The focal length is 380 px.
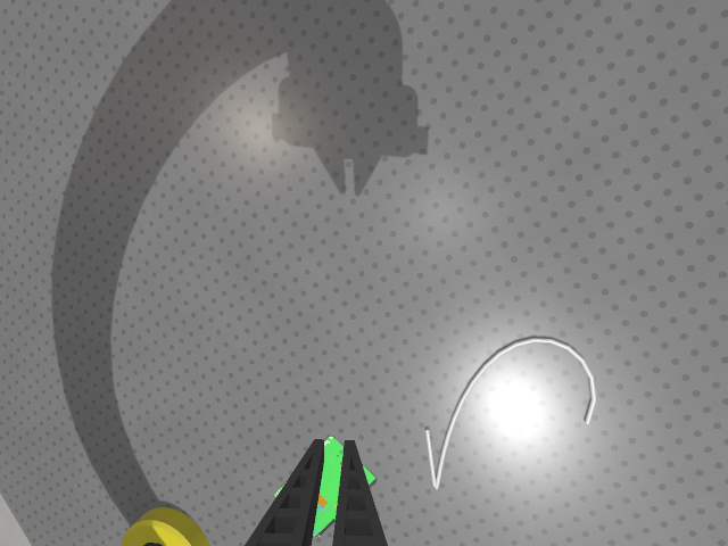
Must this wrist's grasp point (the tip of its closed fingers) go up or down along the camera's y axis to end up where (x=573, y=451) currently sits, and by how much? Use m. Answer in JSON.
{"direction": "down", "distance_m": 0.073}

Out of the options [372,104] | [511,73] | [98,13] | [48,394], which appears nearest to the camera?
[511,73]

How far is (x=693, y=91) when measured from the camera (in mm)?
242

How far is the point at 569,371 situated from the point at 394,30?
0.913ft

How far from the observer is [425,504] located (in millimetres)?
316

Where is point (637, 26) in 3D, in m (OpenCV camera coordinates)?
(0.174, -0.157, 0.245)

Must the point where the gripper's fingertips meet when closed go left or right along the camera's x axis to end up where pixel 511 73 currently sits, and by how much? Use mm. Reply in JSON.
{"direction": "right", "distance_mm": 111}

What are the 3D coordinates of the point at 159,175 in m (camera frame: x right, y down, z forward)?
(-0.180, -0.086, 0.338)

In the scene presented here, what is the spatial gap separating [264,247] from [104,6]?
9.92 inches

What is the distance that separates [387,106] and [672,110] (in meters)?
0.186

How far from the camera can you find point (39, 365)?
0.398 meters

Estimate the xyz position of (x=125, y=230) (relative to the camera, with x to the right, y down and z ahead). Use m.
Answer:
(-0.219, -0.039, 0.353)

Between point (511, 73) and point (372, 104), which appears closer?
point (511, 73)

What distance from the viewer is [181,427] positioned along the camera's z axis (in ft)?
1.196

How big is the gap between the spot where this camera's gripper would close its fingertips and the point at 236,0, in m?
0.339

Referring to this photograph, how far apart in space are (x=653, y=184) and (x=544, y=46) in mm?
117

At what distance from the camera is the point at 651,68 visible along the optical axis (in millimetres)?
246

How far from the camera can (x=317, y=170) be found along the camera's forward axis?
305 millimetres

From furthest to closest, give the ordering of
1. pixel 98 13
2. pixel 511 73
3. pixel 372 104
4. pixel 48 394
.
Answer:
pixel 48 394
pixel 98 13
pixel 372 104
pixel 511 73

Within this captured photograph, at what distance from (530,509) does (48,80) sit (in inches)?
21.87

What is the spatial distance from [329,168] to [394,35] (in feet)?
0.347

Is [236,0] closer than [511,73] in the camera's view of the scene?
No

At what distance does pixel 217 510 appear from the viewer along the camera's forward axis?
0.366 metres

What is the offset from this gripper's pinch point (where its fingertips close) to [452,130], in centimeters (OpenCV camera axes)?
(7.4, -16.2, 15.1)

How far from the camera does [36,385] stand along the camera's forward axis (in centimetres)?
40.1

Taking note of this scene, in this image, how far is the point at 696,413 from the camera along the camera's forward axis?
0.861 ft
